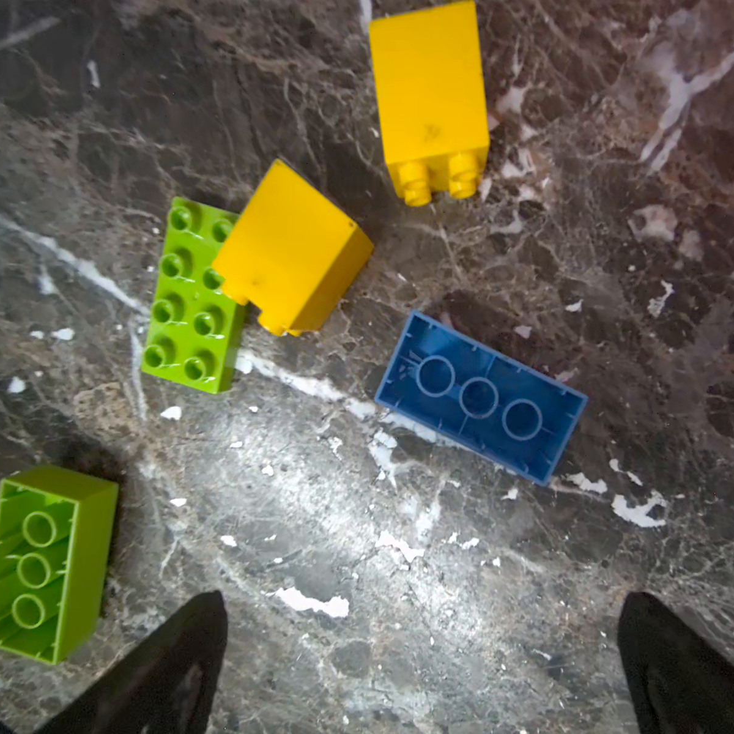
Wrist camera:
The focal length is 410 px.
Seen from the wrist camera, the yellow brick at column 426, row 47 is offset from the fingertips by 0.004 m right.
The gripper's remaining advance to be level with the green brick at column 54, row 506 is 0.062 m.
For the TCP to aim directly at the blue brick at column 454, row 383, the required in-plane correction is 0.014 m right and 0.021 m up.
